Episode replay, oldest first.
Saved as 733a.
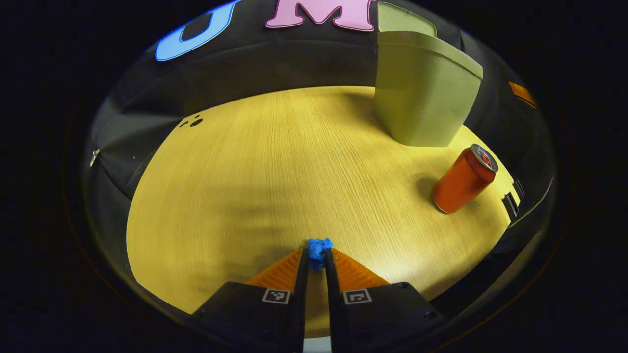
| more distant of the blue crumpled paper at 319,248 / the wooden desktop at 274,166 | the wooden desktop |
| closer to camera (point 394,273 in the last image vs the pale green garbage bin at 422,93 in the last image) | point 394,273 in the last image |
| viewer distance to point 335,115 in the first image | 35 centimeters |
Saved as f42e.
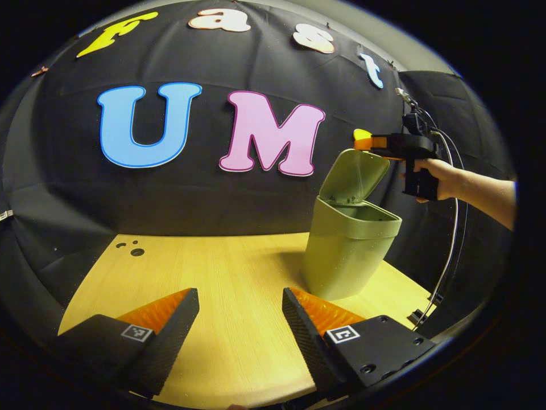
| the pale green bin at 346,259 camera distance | 38 centimeters |
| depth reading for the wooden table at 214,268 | 51 centimeters |
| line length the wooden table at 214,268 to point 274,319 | 26 centimeters |
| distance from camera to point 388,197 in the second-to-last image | 20 centimeters |
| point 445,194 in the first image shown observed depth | 17 centimeters |
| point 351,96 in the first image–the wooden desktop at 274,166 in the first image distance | 39 centimeters |
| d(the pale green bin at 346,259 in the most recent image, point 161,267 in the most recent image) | 52 centimeters |
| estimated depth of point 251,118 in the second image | 50 centimeters |
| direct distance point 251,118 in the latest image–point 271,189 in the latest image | 29 centimeters |
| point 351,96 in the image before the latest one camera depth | 44 centimeters |
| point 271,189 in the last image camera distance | 66 centimeters |
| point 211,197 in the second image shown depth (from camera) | 59 centimeters |
